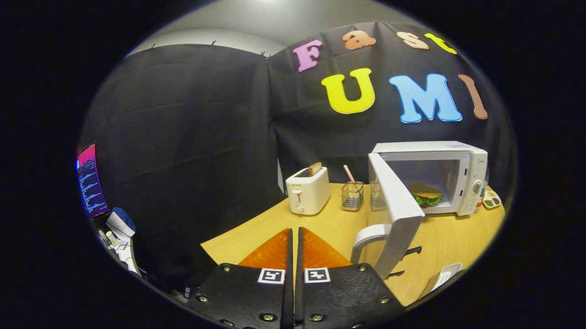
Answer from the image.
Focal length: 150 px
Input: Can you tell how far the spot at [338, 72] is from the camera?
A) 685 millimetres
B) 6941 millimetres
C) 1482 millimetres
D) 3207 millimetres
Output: A) 685 millimetres
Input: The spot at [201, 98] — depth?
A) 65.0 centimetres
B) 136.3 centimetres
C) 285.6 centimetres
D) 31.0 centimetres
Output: A) 65.0 centimetres
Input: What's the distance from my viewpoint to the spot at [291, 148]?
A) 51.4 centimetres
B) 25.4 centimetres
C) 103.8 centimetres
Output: C) 103.8 centimetres
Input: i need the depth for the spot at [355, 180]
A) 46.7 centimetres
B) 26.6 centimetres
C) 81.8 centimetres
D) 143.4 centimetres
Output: C) 81.8 centimetres
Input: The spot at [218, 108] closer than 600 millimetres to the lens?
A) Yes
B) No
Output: B) No
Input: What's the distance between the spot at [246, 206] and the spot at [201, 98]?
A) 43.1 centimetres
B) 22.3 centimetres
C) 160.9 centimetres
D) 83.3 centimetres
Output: D) 83.3 centimetres
